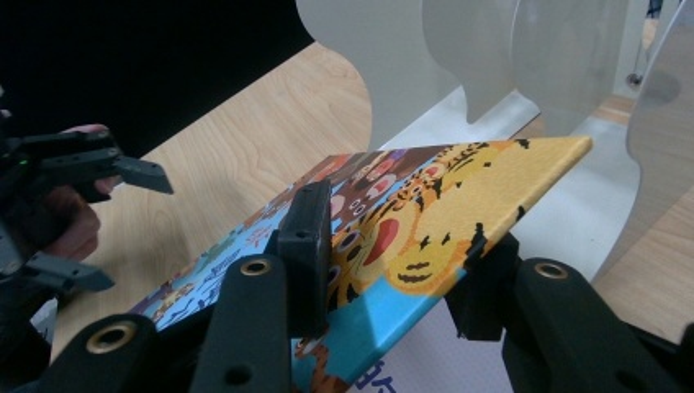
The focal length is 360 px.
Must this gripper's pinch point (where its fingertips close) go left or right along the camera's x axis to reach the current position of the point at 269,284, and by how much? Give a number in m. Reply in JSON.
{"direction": "left", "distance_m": 0.024}

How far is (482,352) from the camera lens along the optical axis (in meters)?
0.19

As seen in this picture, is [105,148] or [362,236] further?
[105,148]

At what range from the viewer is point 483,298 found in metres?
0.08

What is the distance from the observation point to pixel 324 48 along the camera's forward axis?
0.52 metres

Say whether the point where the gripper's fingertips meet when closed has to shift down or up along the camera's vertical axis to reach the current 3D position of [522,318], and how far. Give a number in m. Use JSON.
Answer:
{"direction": "down", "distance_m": 0.016}

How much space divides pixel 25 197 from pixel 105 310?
13.8 cm

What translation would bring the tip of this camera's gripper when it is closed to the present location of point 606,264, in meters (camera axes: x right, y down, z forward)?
(0.128, 0.030, 0.074)

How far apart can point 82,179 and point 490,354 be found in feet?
0.96

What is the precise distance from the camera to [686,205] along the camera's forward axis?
20.3 centimetres

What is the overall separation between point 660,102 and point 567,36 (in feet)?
0.33

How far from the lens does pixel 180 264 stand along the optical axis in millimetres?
328

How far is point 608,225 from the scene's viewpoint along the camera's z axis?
0.693ft

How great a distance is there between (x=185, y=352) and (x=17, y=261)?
0.666ft

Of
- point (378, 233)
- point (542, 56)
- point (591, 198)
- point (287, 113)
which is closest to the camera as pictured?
point (378, 233)

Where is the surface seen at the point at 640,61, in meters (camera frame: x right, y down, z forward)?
(0.187, -0.086, 0.225)

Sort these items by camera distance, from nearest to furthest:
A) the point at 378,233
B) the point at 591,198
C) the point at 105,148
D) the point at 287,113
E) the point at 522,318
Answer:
1. the point at 522,318
2. the point at 378,233
3. the point at 591,198
4. the point at 105,148
5. the point at 287,113

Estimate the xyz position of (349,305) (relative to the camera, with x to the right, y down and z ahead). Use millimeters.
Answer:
(1, 26, 83)

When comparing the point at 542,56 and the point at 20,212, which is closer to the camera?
the point at 542,56

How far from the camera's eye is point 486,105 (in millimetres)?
275

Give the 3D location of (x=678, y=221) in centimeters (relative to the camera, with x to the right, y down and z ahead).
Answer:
(18.7, 1.5, 19.9)

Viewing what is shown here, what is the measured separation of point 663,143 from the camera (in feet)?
0.43

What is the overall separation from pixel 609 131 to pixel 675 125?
14.9 centimetres

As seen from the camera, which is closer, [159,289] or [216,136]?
[159,289]

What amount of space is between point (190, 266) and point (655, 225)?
1.107 ft

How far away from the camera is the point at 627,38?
0.710 ft

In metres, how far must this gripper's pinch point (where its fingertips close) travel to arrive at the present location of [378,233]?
0.008
